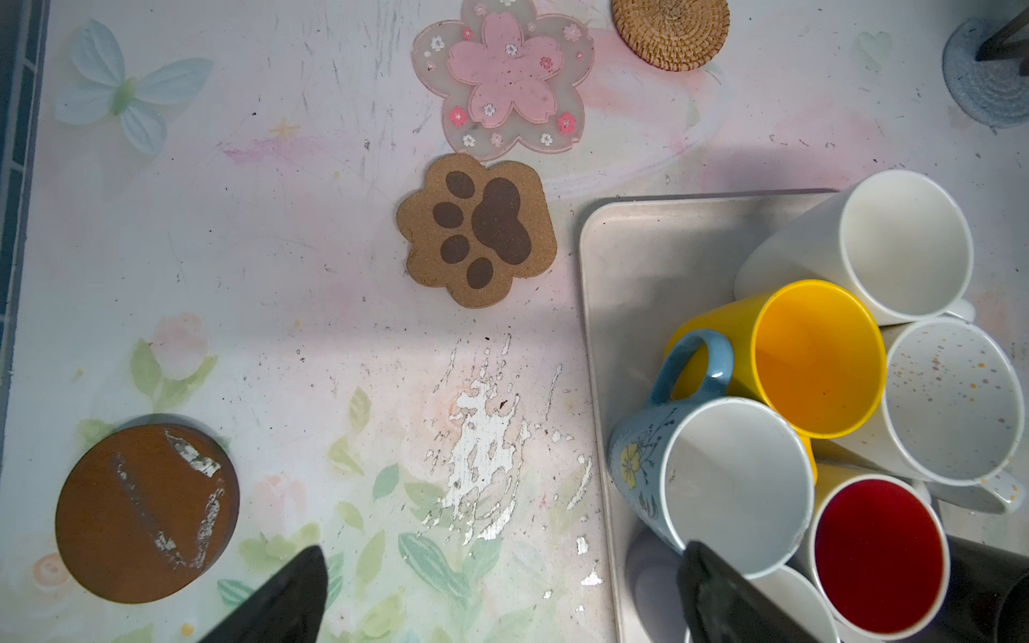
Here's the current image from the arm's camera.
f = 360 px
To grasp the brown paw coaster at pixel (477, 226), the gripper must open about 4.5 inches.
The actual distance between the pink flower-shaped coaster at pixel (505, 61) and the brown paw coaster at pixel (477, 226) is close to 5.5 inches.
